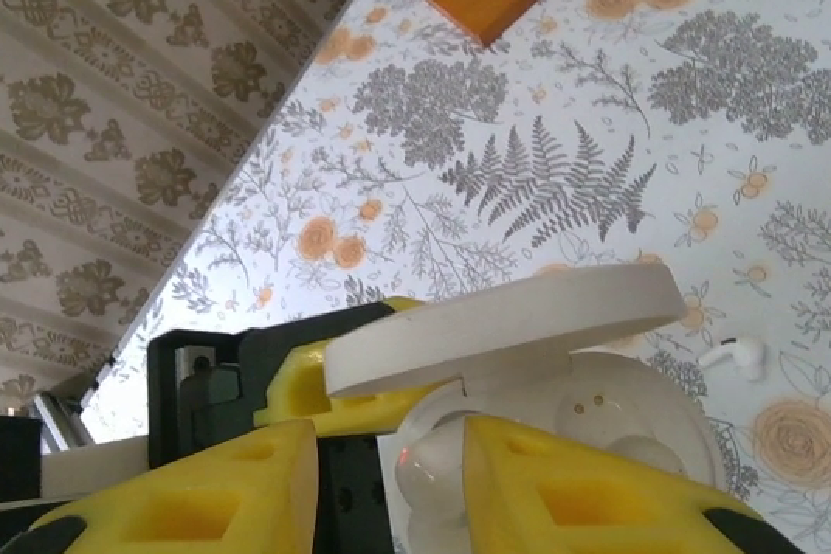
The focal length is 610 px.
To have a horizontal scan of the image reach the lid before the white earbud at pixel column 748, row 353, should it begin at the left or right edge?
left

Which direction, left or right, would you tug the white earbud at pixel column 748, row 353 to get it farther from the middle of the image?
right

